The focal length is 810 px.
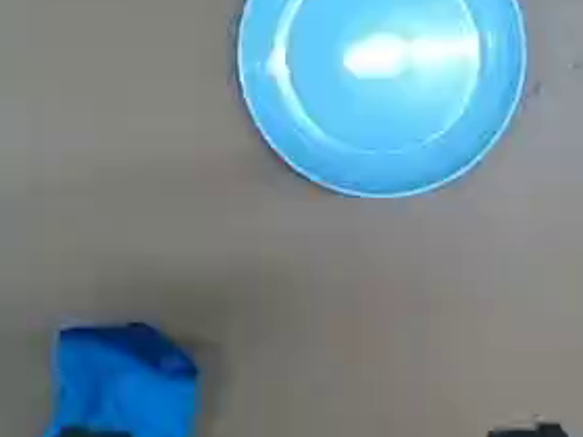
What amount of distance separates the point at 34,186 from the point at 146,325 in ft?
0.43

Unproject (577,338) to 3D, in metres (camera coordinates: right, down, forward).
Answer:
(0.214, 0.089, 0.586)

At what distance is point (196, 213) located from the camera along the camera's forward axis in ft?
1.96

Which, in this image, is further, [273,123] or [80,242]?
[80,242]

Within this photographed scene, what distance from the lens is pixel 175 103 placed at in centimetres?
58.8

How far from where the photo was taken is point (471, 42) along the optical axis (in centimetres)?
55.6

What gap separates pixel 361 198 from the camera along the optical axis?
586 mm

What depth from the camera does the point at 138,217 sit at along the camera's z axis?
60.2 centimetres

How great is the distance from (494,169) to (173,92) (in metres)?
0.24

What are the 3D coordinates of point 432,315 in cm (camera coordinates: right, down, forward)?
(10.5, 7.2, 59.3)

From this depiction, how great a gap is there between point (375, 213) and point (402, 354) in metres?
0.11

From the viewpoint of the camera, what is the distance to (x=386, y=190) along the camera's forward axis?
562mm

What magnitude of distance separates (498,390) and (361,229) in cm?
15.9

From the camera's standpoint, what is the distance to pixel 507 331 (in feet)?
1.94

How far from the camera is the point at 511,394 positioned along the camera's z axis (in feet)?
1.96

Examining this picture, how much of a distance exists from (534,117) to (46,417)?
16.78 inches

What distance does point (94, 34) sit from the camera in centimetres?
58.6

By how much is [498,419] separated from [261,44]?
1.073 ft

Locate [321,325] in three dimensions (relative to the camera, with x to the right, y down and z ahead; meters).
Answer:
(0.023, 0.079, 0.602)
